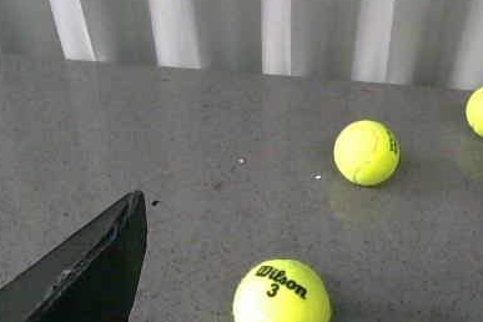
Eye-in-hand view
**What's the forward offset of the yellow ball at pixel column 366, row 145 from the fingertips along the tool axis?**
12.9 inches

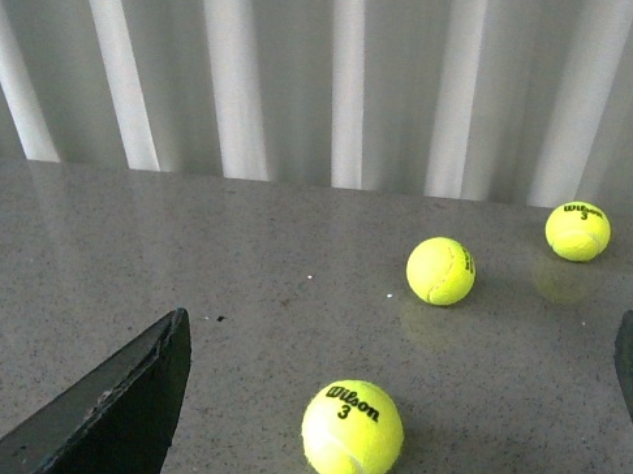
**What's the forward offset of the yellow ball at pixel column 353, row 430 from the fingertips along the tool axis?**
5.4 inches

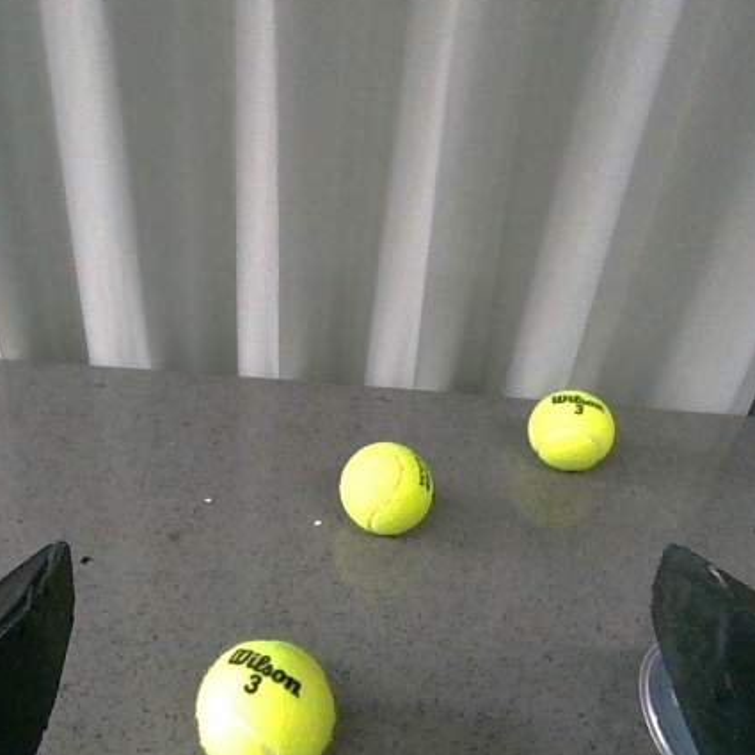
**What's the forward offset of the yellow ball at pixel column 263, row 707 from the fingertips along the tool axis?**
5.4 inches

